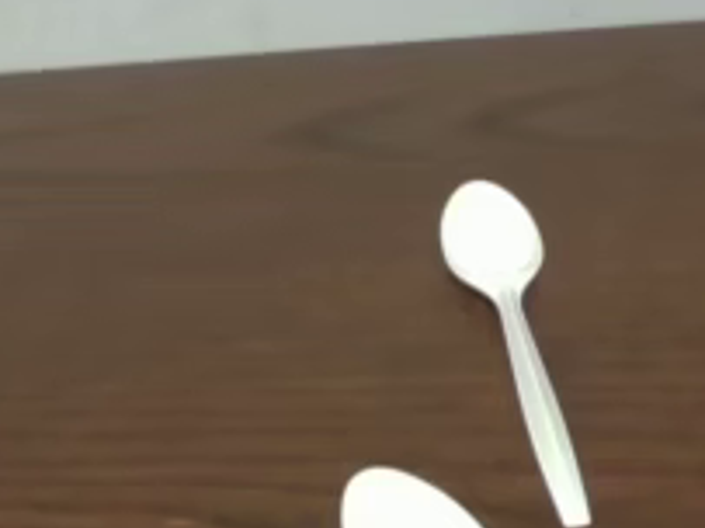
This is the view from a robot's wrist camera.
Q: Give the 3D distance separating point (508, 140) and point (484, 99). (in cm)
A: around 4.3 cm
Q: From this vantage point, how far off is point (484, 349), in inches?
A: around 15.3 in
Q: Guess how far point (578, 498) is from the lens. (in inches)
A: around 13.0 in
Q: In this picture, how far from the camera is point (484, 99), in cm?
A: around 54.4 cm
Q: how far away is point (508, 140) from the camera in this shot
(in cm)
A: around 51.0 cm
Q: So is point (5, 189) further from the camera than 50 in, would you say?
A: no
